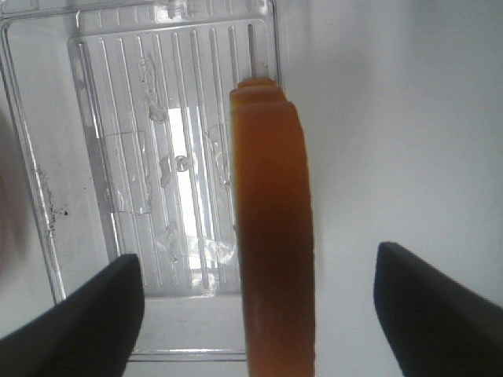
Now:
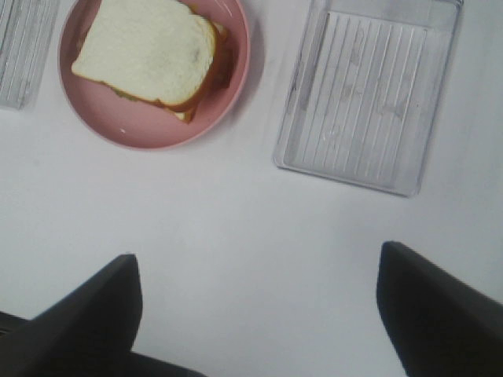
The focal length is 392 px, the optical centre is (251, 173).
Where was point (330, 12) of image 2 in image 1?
[85, 39]
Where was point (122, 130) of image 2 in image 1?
out of view
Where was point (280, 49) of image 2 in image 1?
[36, 126]
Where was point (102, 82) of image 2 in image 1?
out of view
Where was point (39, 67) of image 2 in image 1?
out of view
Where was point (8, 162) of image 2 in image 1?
out of view
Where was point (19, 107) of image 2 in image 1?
out of view
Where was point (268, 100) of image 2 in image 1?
[57, 212]
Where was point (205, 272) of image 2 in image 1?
out of view
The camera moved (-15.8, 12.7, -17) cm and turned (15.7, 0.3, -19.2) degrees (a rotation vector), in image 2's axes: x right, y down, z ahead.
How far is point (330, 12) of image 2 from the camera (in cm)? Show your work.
Same point in image 1: (85, 39)
Lens distortion: small
With the camera's turn undone = (85, 39) rotated by (-15.7, -0.3, 19.2) degrees = (127, 106)
Shift in x = 127 − 330 = -203 px
Pixels from centre = 127 − 251 = -124 px
Depth = (focal length × move right − pixels from centre × move ahead) ÷ shift = (392 × (-15.8) − (-124) × (-17)) ÷ (-203) = (-6193.6 − 2108) ÷ (-203) = -8301.6 ÷ (-203) = 40.9 cm
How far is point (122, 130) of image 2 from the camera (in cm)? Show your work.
Same point in image 1: out of view, so can't triangulate
Depth by eye ≈ 42.2 cm
